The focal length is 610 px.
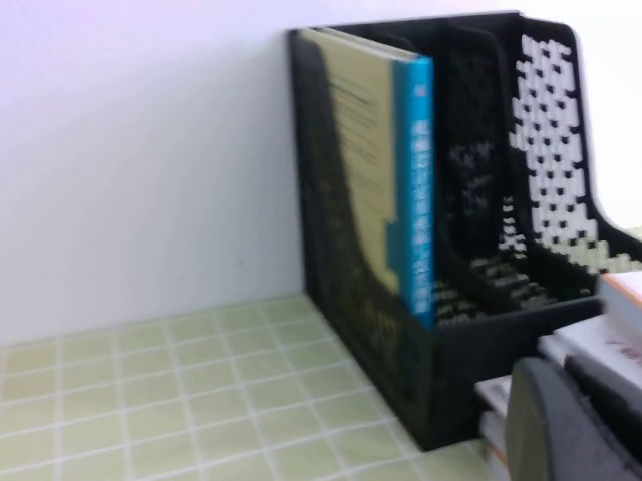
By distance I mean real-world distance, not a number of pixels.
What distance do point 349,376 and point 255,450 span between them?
115mm

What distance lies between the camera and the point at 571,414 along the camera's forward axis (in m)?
0.091

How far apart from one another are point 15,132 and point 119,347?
0.211m

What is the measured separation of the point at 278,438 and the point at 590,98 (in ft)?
1.685

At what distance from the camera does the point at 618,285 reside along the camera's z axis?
1.333 ft

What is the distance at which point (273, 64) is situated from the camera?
0.568 metres

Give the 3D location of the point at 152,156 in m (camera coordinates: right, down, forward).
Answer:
(-0.157, -0.083, 0.565)

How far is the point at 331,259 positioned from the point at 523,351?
0.652 feet

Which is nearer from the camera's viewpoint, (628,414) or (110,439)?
(628,414)

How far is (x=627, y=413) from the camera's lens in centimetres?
9.2

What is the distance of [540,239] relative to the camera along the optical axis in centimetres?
64.7

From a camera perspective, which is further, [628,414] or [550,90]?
[550,90]

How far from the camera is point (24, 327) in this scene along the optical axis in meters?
0.583

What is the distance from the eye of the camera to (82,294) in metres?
0.591

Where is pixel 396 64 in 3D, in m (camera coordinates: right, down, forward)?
(0.044, -0.111, 0.371)

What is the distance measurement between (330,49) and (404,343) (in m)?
0.229

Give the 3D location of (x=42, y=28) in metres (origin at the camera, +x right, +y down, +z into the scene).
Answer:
(-0.225, -0.175, 0.492)

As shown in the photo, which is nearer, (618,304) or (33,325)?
(618,304)

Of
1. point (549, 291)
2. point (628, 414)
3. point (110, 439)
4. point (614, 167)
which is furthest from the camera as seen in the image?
point (614, 167)

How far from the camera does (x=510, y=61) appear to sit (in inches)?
24.93

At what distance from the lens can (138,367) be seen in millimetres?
548

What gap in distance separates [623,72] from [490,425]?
1.537ft

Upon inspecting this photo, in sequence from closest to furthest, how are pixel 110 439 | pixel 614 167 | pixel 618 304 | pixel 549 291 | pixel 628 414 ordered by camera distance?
pixel 628 414, pixel 618 304, pixel 110 439, pixel 549 291, pixel 614 167
